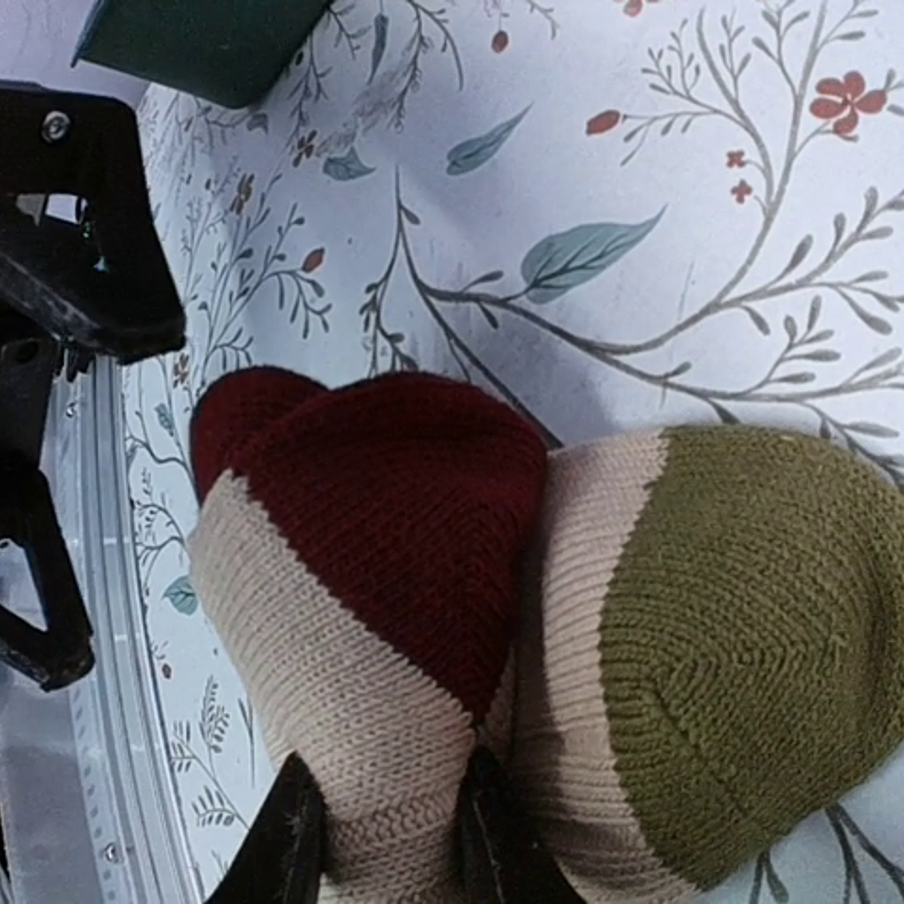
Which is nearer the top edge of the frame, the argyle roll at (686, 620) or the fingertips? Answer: the argyle roll at (686, 620)
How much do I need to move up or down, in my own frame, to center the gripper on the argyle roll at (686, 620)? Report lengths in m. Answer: 0.038 up
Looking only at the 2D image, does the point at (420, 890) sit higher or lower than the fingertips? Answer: lower
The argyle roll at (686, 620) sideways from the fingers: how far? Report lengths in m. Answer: 0.035 to the right
